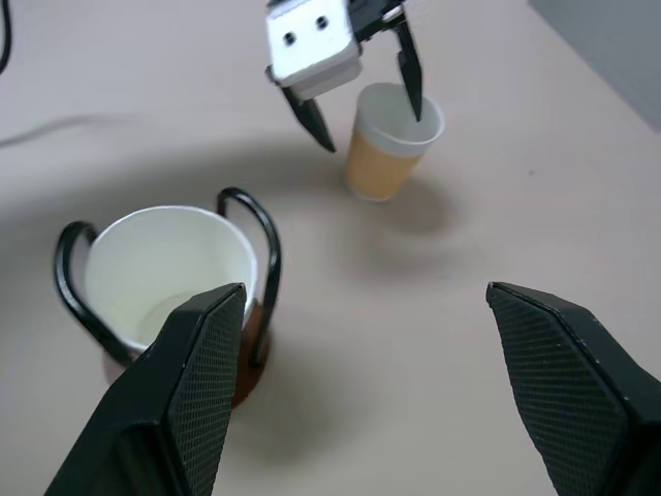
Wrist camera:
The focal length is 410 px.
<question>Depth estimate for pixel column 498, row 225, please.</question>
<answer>The camera is 406mm from pixel column 498, row 225.</answer>
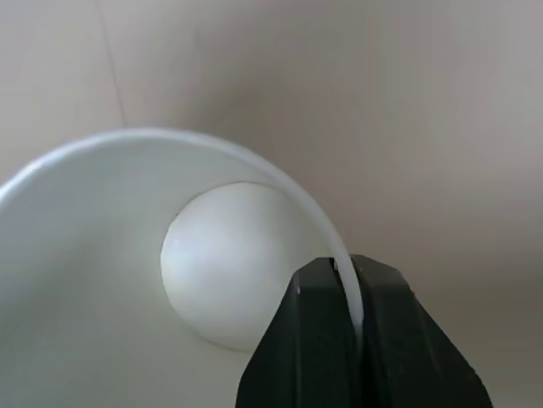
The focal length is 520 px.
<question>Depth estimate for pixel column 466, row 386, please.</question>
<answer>The camera is 62mm from pixel column 466, row 386.</answer>
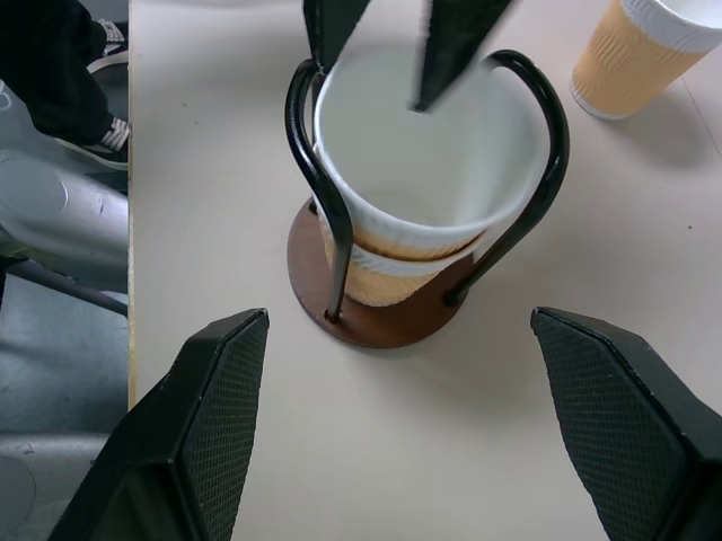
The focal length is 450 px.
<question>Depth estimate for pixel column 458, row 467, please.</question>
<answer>The camera is 234mm from pixel column 458, row 467.</answer>
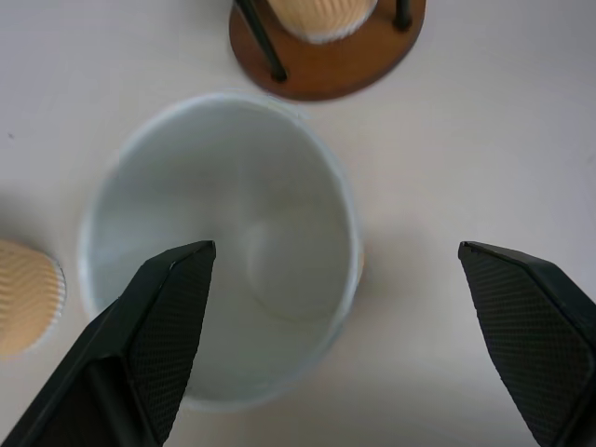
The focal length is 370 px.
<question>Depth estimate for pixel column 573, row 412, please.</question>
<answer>The camera is 62mm from pixel column 573, row 412.</answer>
